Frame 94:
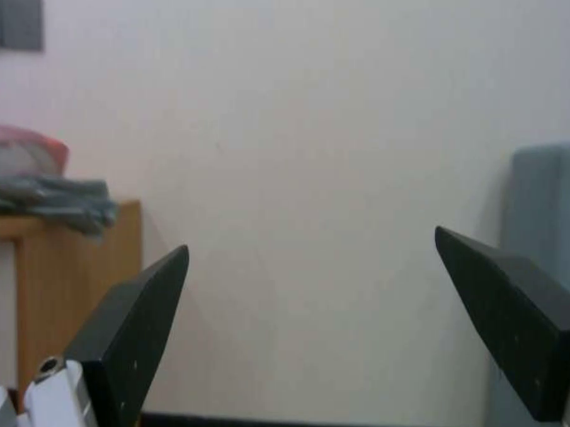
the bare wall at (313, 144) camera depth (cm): 69.4
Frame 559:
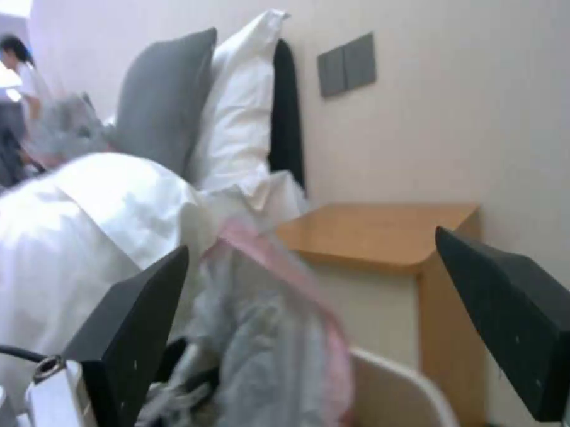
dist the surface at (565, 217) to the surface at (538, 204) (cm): 4.3
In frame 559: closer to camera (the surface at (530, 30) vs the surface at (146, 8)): surface at (530, 30)
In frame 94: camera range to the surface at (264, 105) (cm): 68.7
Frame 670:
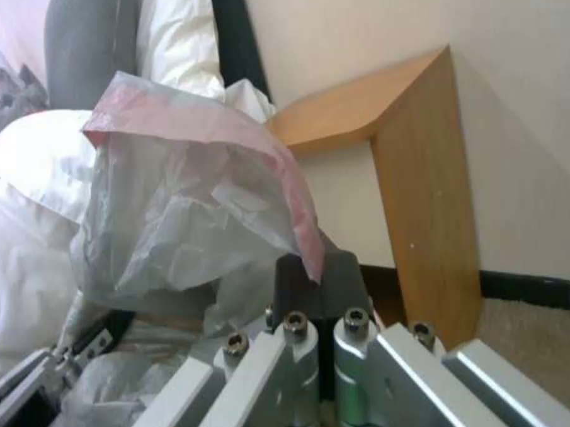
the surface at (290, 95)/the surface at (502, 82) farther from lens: surface at (290, 95)
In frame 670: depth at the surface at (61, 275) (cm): 46.8
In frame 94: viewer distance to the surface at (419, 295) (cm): 72.1
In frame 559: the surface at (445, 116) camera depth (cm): 66.6
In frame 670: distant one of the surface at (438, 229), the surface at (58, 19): surface at (58, 19)
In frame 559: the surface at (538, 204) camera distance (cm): 57.6
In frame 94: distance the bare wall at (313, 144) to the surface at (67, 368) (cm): 65.1
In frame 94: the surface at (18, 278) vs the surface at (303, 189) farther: surface at (303, 189)
